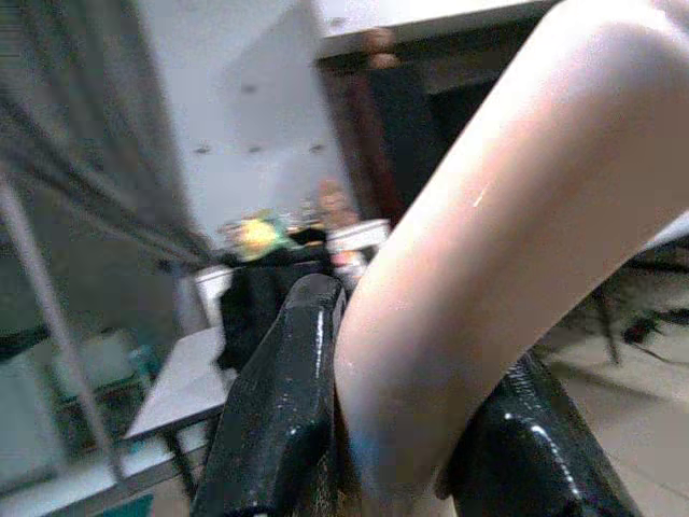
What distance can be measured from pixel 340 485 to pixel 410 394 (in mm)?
20

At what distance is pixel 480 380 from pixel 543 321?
0.45 inches

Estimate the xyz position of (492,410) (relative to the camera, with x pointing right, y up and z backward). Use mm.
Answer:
(20, -21, -59)

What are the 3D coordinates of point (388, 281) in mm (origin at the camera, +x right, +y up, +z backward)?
(6, -4, -61)

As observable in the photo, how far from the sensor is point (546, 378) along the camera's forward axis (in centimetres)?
6.4

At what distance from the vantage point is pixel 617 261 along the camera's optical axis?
0.218 feet

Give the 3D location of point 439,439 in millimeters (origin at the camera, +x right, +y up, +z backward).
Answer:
(14, -27, -62)

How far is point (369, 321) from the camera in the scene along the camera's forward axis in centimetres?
6.2

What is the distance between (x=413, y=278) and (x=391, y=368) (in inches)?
0.50

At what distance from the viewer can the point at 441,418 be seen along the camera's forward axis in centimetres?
6.0

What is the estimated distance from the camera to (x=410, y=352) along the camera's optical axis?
0.058 m

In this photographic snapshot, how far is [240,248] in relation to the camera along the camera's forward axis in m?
0.824

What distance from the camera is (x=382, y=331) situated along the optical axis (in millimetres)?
60

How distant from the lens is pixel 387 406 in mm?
60

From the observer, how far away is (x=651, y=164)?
6.2 centimetres
